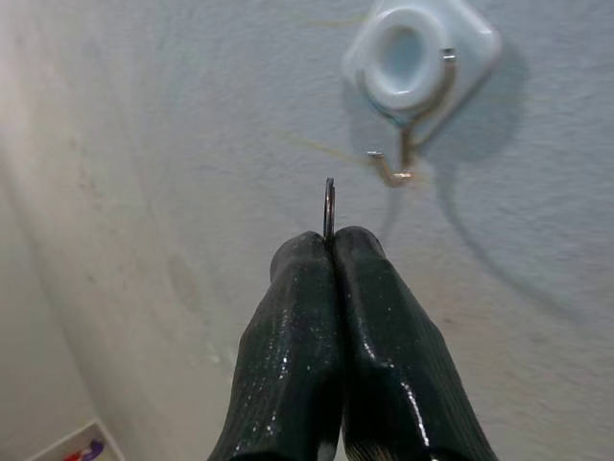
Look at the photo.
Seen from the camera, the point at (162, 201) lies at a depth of 32 centimetres.
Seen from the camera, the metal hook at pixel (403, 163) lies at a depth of 14 centimetres.
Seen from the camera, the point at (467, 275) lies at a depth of 14 centimetres.
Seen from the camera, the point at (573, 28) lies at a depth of 10 centimetres.
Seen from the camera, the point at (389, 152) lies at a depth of 15 centimetres.
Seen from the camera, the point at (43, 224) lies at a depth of 79 centimetres.
